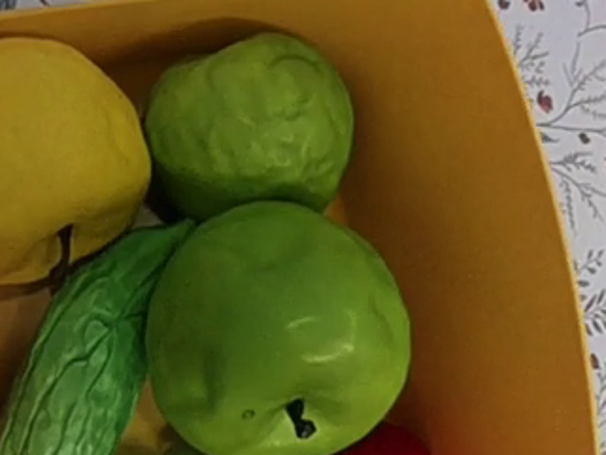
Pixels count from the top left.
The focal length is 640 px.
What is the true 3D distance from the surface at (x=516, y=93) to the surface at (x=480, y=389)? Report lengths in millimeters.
91 millimeters
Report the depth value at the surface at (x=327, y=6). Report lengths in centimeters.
20 centimeters
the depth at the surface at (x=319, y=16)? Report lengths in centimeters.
20 centimeters
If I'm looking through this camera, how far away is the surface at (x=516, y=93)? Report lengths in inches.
6 inches
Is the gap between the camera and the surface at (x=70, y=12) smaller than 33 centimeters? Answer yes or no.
yes
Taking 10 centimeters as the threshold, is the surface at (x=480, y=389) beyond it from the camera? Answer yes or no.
yes
